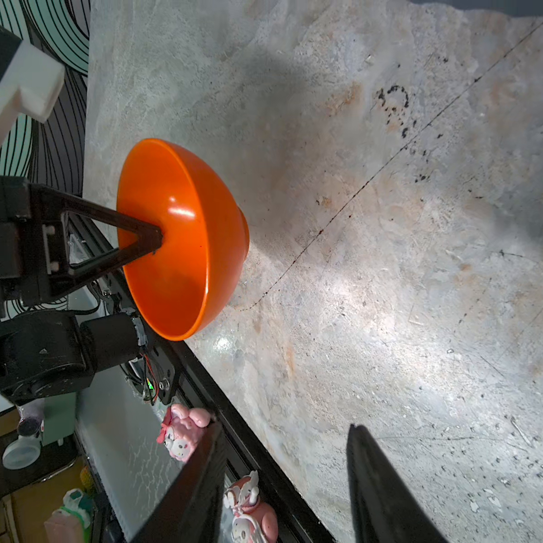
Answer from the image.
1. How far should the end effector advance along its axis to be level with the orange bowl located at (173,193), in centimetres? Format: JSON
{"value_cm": 16.0}
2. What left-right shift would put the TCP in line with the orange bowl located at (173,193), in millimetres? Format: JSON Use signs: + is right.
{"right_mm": -77}
